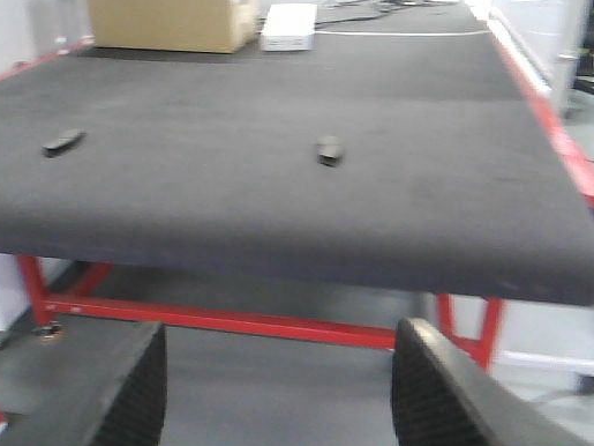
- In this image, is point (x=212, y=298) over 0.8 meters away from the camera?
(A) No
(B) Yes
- (B)
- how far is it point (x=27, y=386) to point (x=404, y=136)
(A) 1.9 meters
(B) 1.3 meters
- (B)
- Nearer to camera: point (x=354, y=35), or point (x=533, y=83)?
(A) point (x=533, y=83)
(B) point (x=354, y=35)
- (A)
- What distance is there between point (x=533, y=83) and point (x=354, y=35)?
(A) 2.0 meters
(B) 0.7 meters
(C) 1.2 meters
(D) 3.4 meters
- (B)
